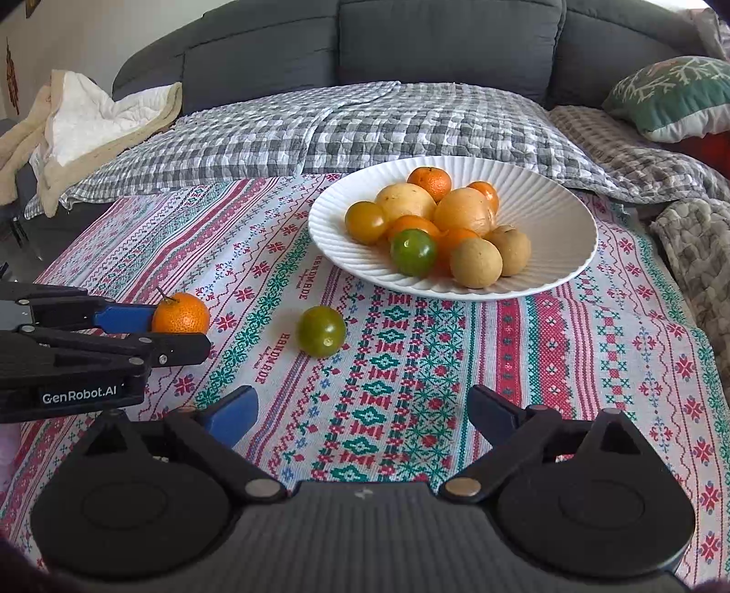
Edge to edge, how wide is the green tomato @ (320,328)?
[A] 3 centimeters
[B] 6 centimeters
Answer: A
